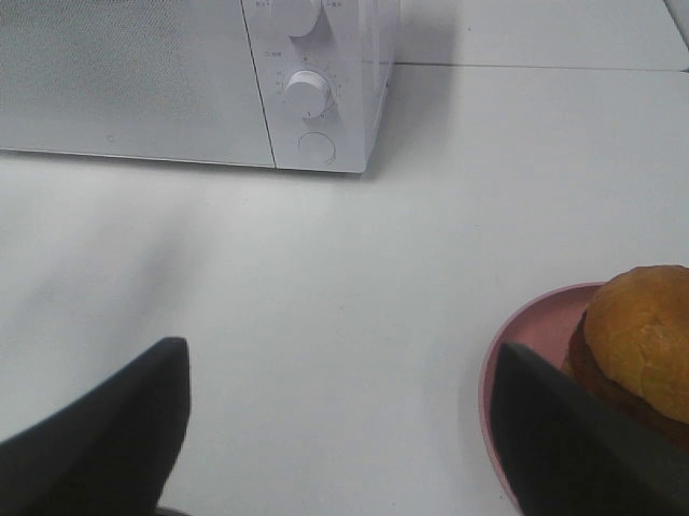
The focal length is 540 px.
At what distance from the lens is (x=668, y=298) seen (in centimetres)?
28.1

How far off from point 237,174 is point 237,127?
0.063 metres

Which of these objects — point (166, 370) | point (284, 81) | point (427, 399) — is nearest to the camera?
point (166, 370)

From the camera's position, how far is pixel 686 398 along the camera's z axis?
0.261m

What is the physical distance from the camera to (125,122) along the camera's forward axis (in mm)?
532

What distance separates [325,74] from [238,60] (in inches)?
2.98

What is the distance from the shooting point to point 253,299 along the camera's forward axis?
44.8cm

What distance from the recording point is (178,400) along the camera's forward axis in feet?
0.352

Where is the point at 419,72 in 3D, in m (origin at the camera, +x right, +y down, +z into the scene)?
(0.093, -0.208, 0.675)

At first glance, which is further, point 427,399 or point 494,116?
point 494,116

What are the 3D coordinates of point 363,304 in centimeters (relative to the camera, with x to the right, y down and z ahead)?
(1.5, 5.4, 43.6)

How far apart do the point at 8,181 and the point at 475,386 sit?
1.712ft

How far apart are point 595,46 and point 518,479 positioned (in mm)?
705

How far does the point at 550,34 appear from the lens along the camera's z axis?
71.2cm

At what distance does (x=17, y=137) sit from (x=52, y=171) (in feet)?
0.154

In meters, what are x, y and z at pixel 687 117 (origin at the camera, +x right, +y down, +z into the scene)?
(0.358, -0.127, 0.569)

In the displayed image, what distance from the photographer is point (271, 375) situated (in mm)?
398

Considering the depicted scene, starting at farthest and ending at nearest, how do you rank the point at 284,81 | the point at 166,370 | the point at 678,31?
1. the point at 678,31
2. the point at 284,81
3. the point at 166,370

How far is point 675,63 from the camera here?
25.23 inches

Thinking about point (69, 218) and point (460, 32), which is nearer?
point (69, 218)

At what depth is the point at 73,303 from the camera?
0.457m

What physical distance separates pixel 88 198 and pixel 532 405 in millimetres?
545

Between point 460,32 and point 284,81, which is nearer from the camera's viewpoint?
point 284,81
